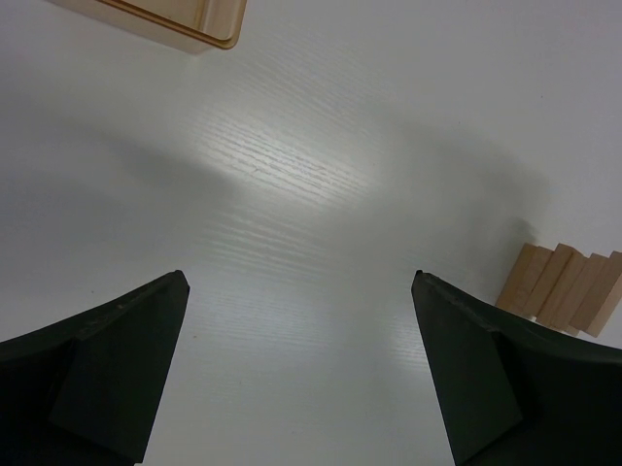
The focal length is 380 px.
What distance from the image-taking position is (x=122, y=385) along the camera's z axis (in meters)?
0.10

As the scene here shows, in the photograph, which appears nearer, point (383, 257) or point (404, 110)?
point (404, 110)

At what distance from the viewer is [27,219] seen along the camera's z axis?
19.7cm

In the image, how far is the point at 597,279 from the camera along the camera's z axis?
33.2cm

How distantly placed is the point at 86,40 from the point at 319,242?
7.09 inches

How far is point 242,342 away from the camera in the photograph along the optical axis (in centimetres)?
27.5

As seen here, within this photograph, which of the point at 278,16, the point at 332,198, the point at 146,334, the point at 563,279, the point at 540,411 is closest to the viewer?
the point at 540,411

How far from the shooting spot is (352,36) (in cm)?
24.4

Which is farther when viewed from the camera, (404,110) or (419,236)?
(419,236)

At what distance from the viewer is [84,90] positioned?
7.54 inches

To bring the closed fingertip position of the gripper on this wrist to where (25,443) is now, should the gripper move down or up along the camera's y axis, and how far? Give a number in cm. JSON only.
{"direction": "down", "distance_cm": 1.9}

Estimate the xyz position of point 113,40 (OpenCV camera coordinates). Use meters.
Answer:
(-0.102, -0.098, 0.191)

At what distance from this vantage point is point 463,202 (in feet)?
1.09

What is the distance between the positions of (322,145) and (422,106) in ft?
0.29

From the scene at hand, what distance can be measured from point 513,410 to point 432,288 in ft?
0.17

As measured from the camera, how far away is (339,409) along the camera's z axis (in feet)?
1.11

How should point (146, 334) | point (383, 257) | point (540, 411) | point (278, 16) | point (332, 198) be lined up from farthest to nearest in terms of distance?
point (383, 257)
point (332, 198)
point (278, 16)
point (146, 334)
point (540, 411)

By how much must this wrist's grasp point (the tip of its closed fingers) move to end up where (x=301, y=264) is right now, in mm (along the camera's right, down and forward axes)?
(-3, 4, 128)

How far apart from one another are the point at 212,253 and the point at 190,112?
0.09 metres

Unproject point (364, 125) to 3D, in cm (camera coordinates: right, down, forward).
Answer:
(3.5, -7.6, 26.7)

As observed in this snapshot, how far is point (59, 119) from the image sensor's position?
7.50 inches

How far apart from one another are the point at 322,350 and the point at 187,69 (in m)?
0.23

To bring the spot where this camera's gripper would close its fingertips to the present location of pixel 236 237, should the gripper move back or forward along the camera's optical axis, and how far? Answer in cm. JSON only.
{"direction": "forward", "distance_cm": 10.1}

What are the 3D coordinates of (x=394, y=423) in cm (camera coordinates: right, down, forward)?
(7.9, 19.1, 37.9)

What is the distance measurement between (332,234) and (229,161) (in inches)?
3.64

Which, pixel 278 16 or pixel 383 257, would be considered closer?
pixel 278 16

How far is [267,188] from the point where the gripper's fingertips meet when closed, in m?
0.11
